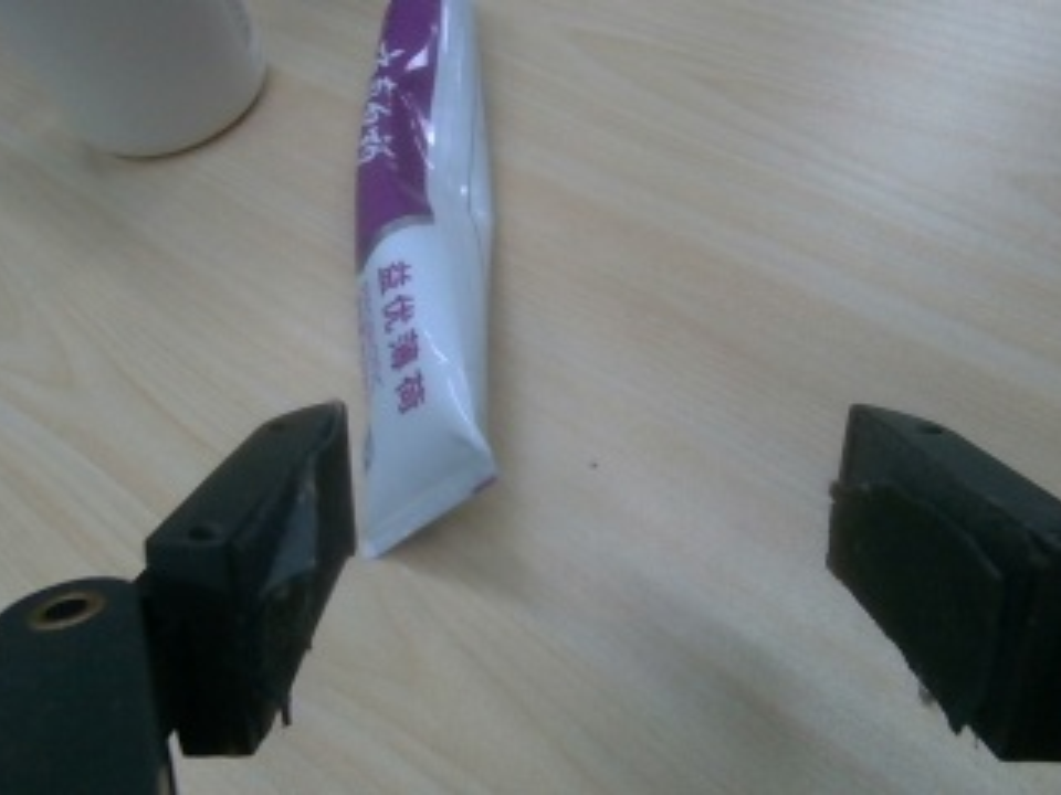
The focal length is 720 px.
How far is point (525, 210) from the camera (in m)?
0.211
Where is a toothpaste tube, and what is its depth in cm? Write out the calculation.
Location: (422, 173)
Opposite edges: (360, 278), (486, 276)
Span in pixels = √((486 - 360)² + (278 - 276)²) = 126 px
Real span ≈ 3.1 cm
Distance from the camera = focal length × real span / span in pixels = 720 × 3.1 / 126 = 17.7 cm
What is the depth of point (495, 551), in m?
0.159
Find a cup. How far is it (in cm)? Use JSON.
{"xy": [144, 64], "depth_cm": 21.7}
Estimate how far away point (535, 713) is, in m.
0.140
